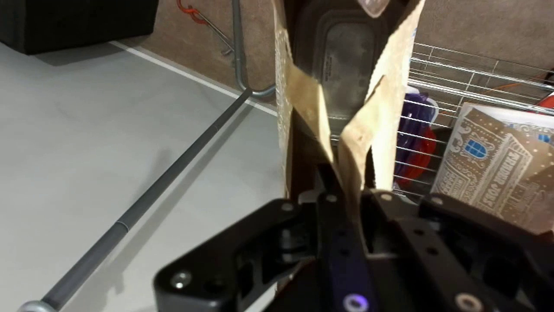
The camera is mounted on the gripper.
Input: What's the depth to point (x=432, y=40) (cm)?
Output: Approx. 140.8 centimetres.
Input: What's the camera-distance offset of point (x=444, y=108) beyond point (x=149, y=254) (cm)?
Output: Approx. 12.2 centimetres.
Input: So which is further, point (x=426, y=170) or point (x=523, y=172)?
Output: Point (x=426, y=170).
Input: How far from the camera would you say point (x=175, y=89) is (cm)?
Output: Approx. 145.0 centimetres.
Input: Point (x=341, y=196) is how far from the camera (cm)?
Output: Approx. 13.1 centimetres.
